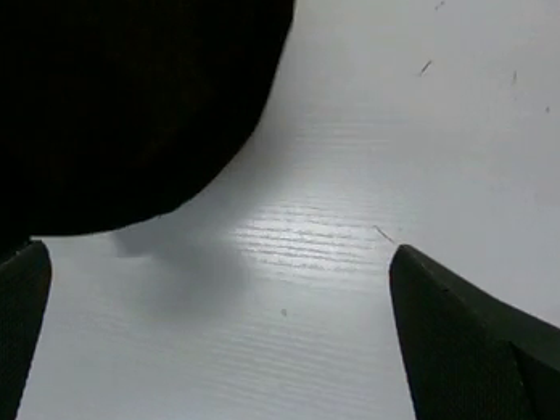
Of the spot at (5, 263) and the spot at (274, 145), the more remote from the camera is the spot at (274, 145).
Judging by eye, the spot at (166, 329) is 38.6 cm from the camera.
The distance from the camera to the tabletop at (520, 118) is 33.8 cm.
Measured from the camera, the spot at (271, 97) is 38.2 cm away.
The spot at (549, 197) has a depth from the camera of 32.9 cm.
